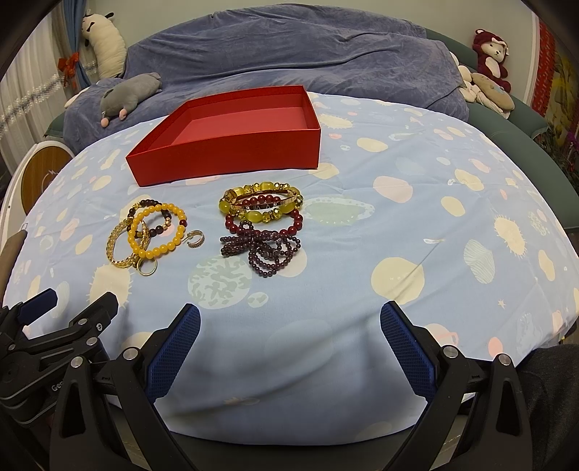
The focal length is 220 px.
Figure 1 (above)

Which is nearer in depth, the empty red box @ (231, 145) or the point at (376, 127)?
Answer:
The empty red box @ (231, 145).
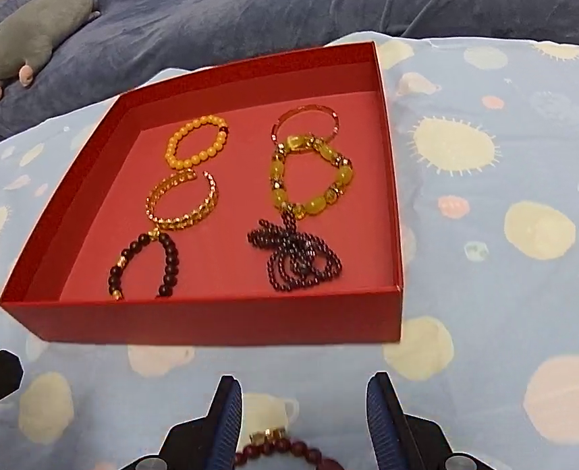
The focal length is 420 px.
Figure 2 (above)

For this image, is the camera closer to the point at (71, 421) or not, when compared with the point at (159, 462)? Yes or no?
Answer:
No.
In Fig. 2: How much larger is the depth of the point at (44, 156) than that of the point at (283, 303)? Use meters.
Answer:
0.274 meters.
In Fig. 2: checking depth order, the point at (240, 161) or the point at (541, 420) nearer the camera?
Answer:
The point at (541, 420).
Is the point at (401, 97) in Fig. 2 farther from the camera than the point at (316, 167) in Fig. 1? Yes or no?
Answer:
Yes.
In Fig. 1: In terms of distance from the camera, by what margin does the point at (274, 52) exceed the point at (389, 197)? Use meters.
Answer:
0.697 meters.
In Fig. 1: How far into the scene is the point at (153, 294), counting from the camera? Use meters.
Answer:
0.154 meters.
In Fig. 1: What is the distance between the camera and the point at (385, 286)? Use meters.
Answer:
0.153 meters.
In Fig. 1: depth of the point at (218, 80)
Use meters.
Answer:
0.903 meters.
